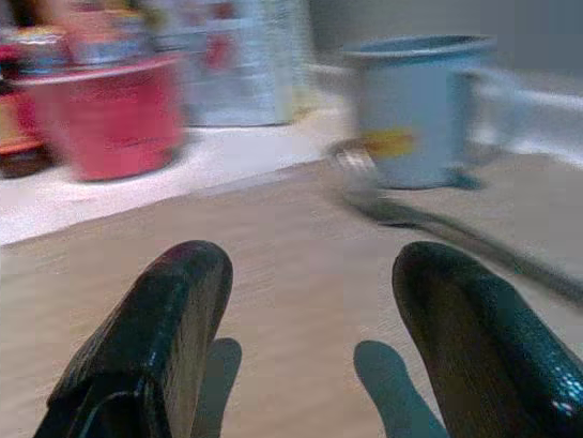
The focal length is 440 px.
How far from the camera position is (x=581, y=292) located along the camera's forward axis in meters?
0.17

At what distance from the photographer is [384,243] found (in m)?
0.21

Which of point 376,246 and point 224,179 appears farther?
point 224,179

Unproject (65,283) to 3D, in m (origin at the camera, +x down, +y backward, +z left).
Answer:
(0.031, -0.208, 0.109)

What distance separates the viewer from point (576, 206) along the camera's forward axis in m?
0.23

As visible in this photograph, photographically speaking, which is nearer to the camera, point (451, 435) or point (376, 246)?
point (451, 435)

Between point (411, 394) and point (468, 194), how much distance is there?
151 millimetres

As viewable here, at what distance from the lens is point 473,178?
0.883 feet

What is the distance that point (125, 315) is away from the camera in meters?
0.07

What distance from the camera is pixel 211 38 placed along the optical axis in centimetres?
40.1

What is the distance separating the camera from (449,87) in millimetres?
231

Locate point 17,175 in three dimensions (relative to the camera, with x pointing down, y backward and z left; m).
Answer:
(-0.038, -0.374, 0.239)

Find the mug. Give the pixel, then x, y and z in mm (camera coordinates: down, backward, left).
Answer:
[420, 110], at (-58, -238, -70)

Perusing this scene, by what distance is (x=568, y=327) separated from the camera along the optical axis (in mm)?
152

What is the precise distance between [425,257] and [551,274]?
11.6 centimetres

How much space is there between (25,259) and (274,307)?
151 mm

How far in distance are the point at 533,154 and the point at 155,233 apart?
245mm

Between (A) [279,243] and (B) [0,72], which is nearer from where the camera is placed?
(A) [279,243]
